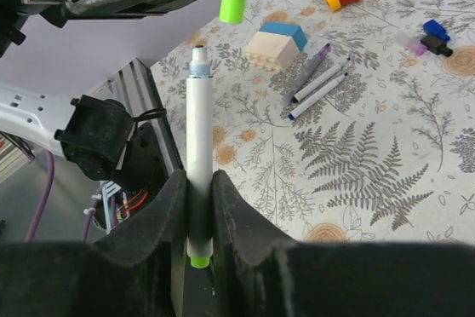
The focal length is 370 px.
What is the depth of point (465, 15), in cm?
40.4
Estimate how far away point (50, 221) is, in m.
0.612
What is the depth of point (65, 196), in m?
0.627
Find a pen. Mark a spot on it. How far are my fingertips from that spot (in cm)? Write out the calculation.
Where the fingertips would meet: at (199, 177), depth ≈ 14.9 cm
Pen: at (324, 50), depth ≈ 47.9 cm
Ahead = object depth − fingertip depth = 47.9 − 14.9 = 33.0 cm
Right of the fingertips ≈ 16.1 cm
Down from the fingertips ≈ -12.4 cm
Distance = √(ahead² + right² + down²) = √(33.0² + 16.1² + (-12.4)²) = 38.8 cm
